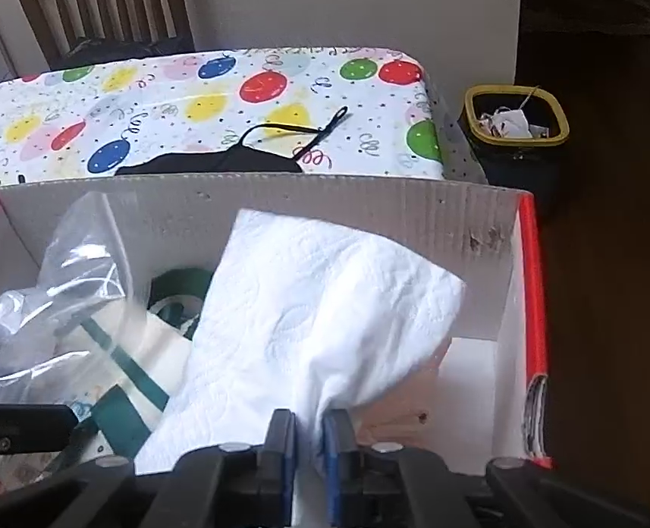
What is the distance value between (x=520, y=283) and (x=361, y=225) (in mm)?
75

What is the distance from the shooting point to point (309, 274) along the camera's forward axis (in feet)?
0.58

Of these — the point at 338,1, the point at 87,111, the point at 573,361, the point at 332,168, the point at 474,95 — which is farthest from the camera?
the point at 474,95

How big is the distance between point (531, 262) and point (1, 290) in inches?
10.41

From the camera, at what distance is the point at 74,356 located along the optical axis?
0.19 m

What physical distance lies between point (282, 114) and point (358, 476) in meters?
0.39

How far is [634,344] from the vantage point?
1060 millimetres

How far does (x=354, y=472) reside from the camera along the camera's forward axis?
108mm

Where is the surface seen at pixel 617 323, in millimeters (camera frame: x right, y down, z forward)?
(630, 122, 1100)

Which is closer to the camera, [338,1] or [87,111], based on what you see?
[87,111]

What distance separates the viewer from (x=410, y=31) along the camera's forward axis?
3.887 ft

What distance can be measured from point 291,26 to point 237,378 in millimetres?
1173

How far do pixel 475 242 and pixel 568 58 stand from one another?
1942 mm

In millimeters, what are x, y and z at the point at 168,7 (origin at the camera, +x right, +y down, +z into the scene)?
(-320, -534, 1058)

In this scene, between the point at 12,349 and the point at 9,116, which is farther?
the point at 9,116

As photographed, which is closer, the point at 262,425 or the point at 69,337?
the point at 262,425

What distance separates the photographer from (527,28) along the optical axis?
1.99 meters

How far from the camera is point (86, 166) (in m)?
0.45

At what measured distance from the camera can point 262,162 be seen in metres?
0.41

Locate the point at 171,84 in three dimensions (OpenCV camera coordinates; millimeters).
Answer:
(-147, -175, 516)

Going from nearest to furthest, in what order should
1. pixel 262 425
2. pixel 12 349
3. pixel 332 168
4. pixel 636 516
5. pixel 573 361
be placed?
pixel 636 516 → pixel 262 425 → pixel 12 349 → pixel 332 168 → pixel 573 361

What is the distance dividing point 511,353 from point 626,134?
1.61 metres

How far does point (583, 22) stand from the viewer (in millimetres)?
2018
